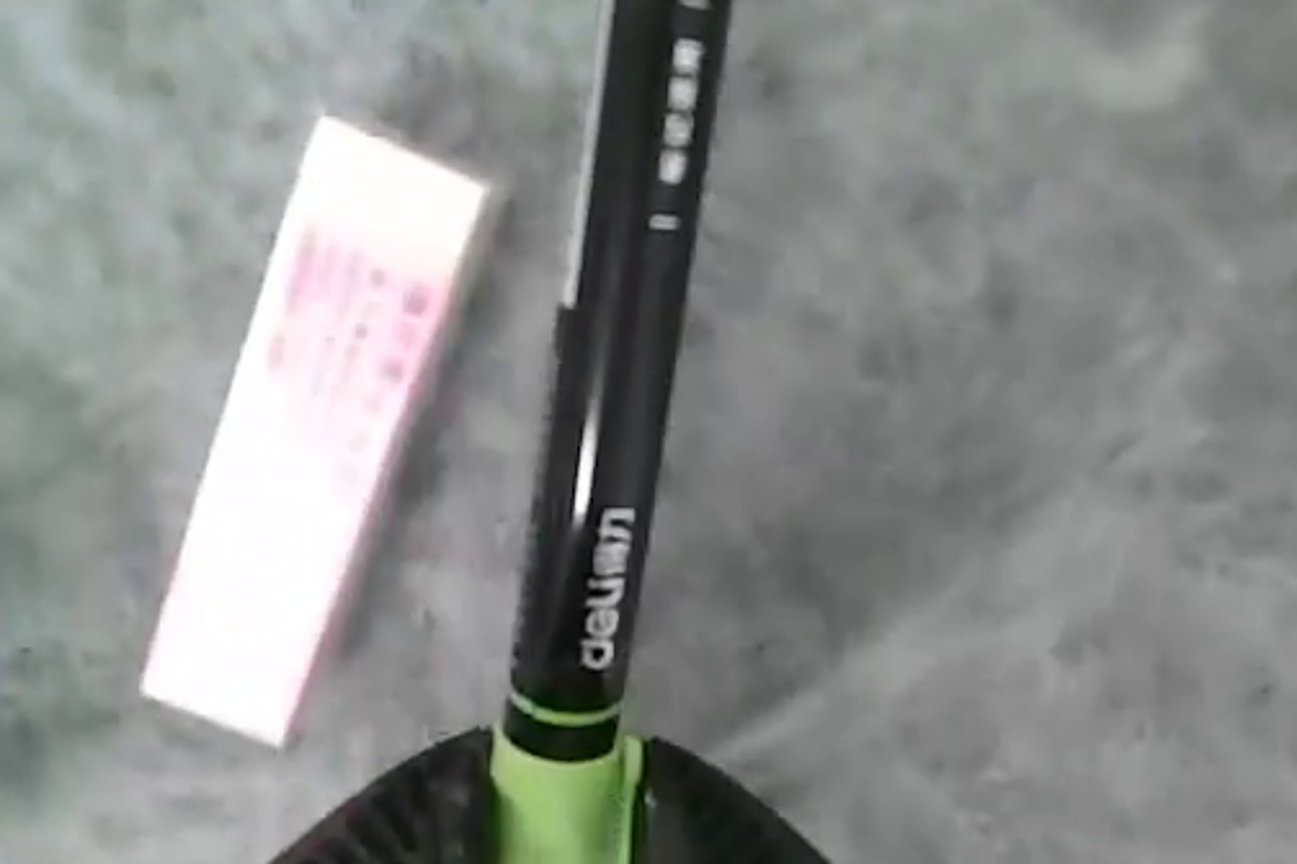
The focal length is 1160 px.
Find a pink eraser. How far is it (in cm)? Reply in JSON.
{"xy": [321, 421], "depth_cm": 11.1}
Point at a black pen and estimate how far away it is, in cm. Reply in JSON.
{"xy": [630, 310], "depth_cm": 10.0}
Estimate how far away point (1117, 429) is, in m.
0.122
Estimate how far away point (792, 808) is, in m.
0.139
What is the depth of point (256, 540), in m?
0.116
